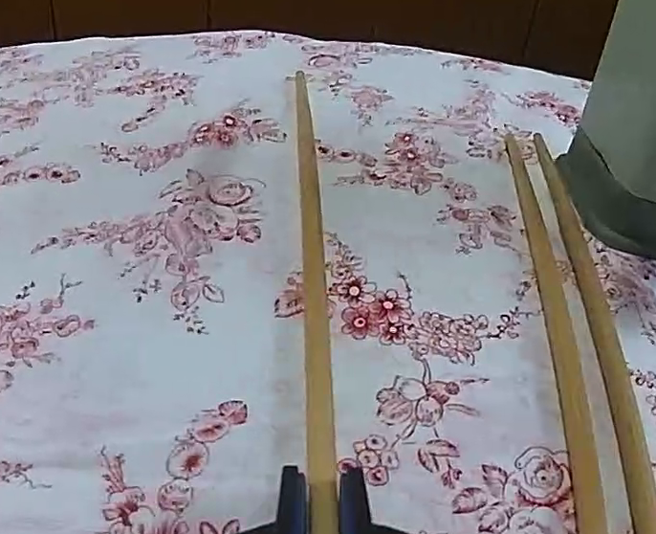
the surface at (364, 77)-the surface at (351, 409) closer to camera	the surface at (351, 409)
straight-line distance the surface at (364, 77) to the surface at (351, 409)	18.5cm
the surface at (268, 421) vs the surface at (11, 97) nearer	the surface at (268, 421)
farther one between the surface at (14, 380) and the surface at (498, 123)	the surface at (498, 123)
